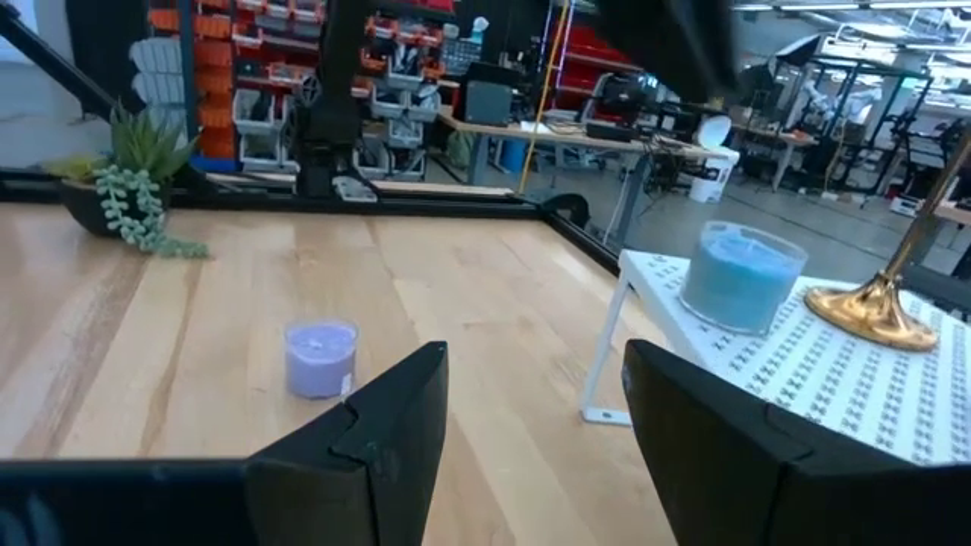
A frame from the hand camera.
With respect to the fingers, the low round lilac holder at [322, 343] is located on the left.
The camera's distance to the shiny brass candle stick holder at [861, 310] comes out to 27.9 cm.
The lateral offset of the shiny brass candle stick holder at [861, 310] from the gripper fingertips is 20.4 cm to the right.
